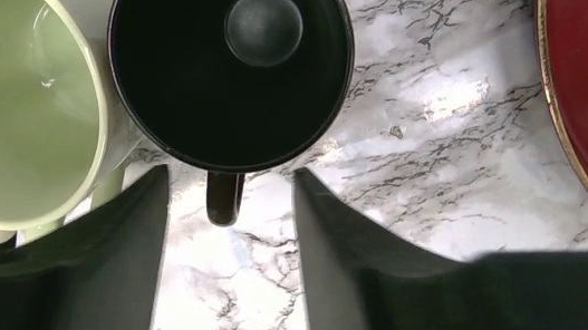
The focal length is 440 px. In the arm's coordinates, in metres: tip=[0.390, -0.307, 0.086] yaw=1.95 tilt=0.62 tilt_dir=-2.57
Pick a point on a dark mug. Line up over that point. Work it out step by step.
Dark mug: at (230, 32)
Going straight down, the gripper lands at: (230, 177)
Offset right in the image ≈ -0.009 m
Offset up in the image ≈ 0.045 m
Image right, in the arm's axes = (cos(yaw), sin(yaw)) = (cos(1.95), sin(1.95)) = (-0.370, 0.929)
Image up, in the arm's axes = (-sin(yaw), cos(yaw)) = (-0.929, -0.370)
Move = offset right × image right + offset up × image up = -0.009 × (-0.370, 0.929) + 0.045 × (-0.929, -0.370) = (-0.038, -0.025) m
Target = tip + move = (0.390, -0.307) + (-0.038, -0.025) = (0.352, -0.332) m
Length of the move = √((-0.038)² + (-0.025)²) = 0.045 m
Lined up to begin with (within 0.02 m)? 0.045 ≥ 0.02, so no
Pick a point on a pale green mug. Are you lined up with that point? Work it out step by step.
Pale green mug: at (9, 123)
Going straight down, the gripper lands at: (230, 177)
Offset right in the image ≈ -0.096 m
Offset up in the image ≈ 0.010 m
Image right, in the arm's axes = (cos(yaw), sin(yaw)) = (cos(1.95), sin(1.95)) = (-0.370, 0.929)
Image up, in the arm's axes = (-sin(yaw), cos(yaw)) = (-0.929, -0.370)
Move = offset right × image right + offset up × image up = -0.096 × (-0.370, 0.929) + 0.010 × (-0.929, -0.370) = (0.026, -0.093) m
Target = tip + move = (0.390, -0.307) + (0.026, -0.093) = (0.416, -0.400) m
Length of the move = √(0.026² + (-0.093)²) = 0.097 m
Lined up (within 0.02 m)? 0.097 ≥ 0.02, so no
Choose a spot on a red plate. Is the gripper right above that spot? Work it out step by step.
Red plate: at (570, 2)
Going straight down, the gripper lands at: (230, 177)
Offset right in the image ≈ 0.127 m
Offset up in the image ≈ 0.057 m
Image right, in the arm's axes = (cos(yaw), sin(yaw)) = (cos(1.95), sin(1.95)) = (-0.370, 0.929)
Image up, in the arm's axes = (-sin(yaw), cos(yaw)) = (-0.929, -0.370)
Move = offset right × image right + offset up × image up = 0.127 × (-0.370, 0.929) + 0.057 × (-0.929, -0.370) = (-0.100, 0.097) m
Target = tip + move = (0.390, -0.307) + (-0.100, 0.097) = (0.290, -0.210) m
Length of the move = √((-0.100)² + 0.097²) = 0.139 m
Lined up (within 0.02 m)? 0.139 ≥ 0.02, so no
